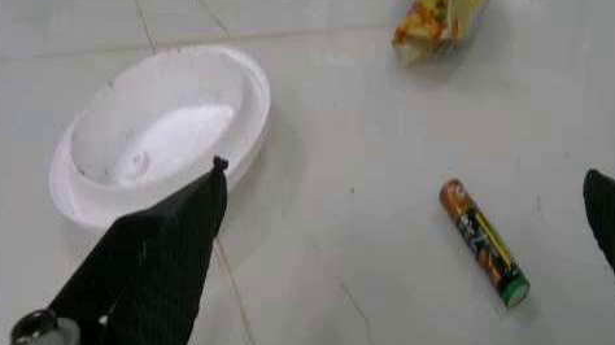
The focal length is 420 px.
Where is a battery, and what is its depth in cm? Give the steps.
Position in the image: (480, 240)
Edges: (470, 250), (497, 233)
Size in pixels = √((497 − 470)² + (250 − 233)²) = 32 px
Real size ≈ 1.2 cm
Distance = focal length × real size ÷ size in pixels = 420 × 1.2 ÷ 32 = 15.8 cm
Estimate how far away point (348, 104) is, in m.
0.23
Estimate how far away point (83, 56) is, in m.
0.28
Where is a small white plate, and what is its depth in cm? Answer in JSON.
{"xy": [162, 127], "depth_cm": 23.3}
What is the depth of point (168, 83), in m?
0.23
